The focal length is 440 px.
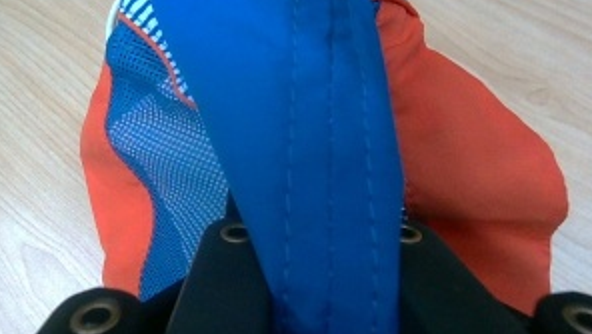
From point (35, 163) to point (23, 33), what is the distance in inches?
4.55

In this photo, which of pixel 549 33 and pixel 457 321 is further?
pixel 549 33

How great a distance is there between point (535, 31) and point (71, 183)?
0.327m

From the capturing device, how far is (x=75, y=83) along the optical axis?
299 millimetres

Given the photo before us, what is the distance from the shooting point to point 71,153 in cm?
28.0

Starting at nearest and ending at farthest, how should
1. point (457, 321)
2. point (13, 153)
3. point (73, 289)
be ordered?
1. point (457, 321)
2. point (73, 289)
3. point (13, 153)

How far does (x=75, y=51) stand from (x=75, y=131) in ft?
0.224

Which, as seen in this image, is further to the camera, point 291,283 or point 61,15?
point 61,15

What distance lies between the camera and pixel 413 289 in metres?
0.068

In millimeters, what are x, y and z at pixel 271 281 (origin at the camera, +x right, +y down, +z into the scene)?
(-4, 18, 70)

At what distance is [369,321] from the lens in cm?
6.8

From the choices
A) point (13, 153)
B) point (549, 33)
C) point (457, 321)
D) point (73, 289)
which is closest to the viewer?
point (457, 321)

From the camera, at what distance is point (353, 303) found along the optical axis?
68mm

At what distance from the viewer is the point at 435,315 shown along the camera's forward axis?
0.062 m

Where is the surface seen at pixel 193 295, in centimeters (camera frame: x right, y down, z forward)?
(-1.5, 1.9, 6.3)

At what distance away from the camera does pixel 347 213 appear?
72 millimetres

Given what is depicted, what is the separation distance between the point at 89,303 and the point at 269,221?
0.098 ft

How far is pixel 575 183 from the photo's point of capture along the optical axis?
27.1cm

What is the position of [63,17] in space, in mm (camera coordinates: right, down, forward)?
(-184, -118, 320)

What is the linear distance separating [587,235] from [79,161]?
309mm

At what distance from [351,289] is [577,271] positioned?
0.237 metres

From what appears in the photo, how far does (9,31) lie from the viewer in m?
0.316

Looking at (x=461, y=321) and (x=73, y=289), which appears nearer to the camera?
(x=461, y=321)
